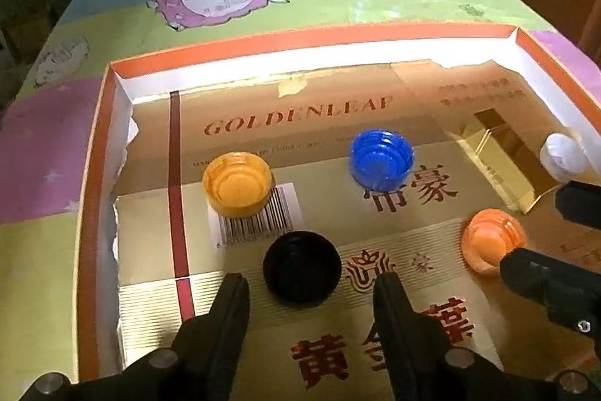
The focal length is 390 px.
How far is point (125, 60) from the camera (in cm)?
20.8
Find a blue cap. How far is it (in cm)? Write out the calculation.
Position in the image: (380, 155)
Edge pixels: (349, 155), (412, 166)
Apparent size = sqrt((412 - 349)^2 + (166 - 155)^2) = 64 px
Physical size ≈ 3.1 cm
Depth = focal length * physical size / apparent size = 390 * 3.1 / 64 = 18.9 cm
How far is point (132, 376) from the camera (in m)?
0.069
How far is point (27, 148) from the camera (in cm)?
20.4
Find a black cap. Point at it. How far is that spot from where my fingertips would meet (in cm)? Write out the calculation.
Where the fingertips would meet: pixel (313, 284), depth ≈ 13.1 cm
Black cap: pixel (303, 261), depth ≈ 14.9 cm
Ahead = object depth - fingertip depth = 14.9 - 13.1 = 1.8 cm
Right of the fingertips ≈ -0.4 cm
Down from the fingertips ≈ -0.4 cm
Distance = sqrt(ahead^2 + right^2 + down^2) = sqrt(1.8^2 + (-0.4)^2 + (-0.4)^2) = 1.9 cm
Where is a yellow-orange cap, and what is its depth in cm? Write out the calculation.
Position in the image: (239, 178)
Edge pixels: (202, 184), (272, 184)
Apparent size = 272 - 202 = 70 px
Physical size ≈ 3.1 cm
Depth = focal length * physical size / apparent size = 390 * 3.1 / 70 = 17.3 cm
